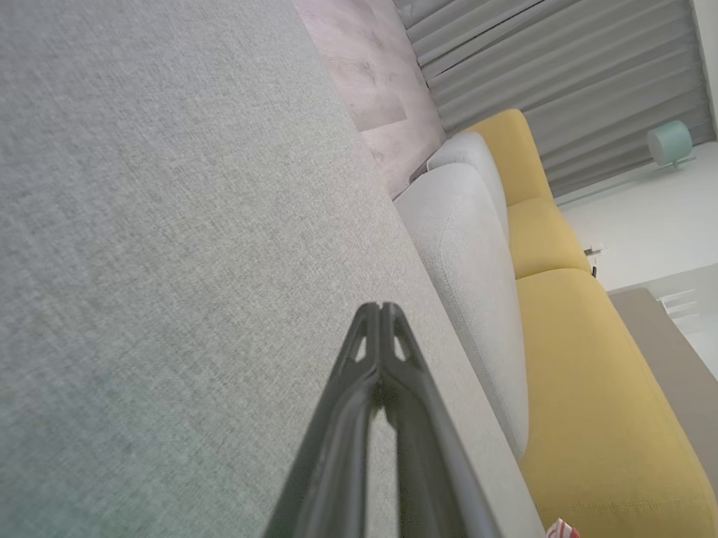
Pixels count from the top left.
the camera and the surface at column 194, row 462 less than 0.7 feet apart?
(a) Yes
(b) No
a

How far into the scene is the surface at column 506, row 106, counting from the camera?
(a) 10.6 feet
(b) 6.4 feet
a

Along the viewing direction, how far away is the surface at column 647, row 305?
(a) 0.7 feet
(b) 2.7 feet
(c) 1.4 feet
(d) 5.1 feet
d

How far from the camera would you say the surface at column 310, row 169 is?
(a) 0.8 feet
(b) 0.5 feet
a

